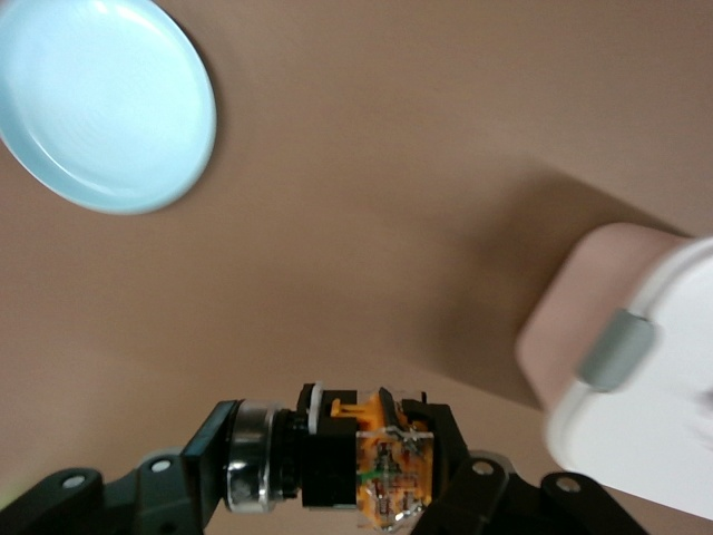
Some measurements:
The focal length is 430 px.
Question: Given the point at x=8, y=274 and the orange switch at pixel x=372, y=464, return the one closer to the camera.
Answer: It's the orange switch at pixel x=372, y=464.

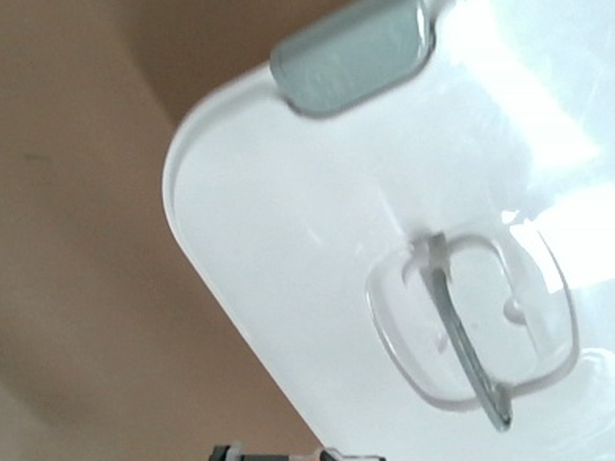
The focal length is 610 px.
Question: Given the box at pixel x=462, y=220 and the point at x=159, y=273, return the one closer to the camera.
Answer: It's the box at pixel x=462, y=220.

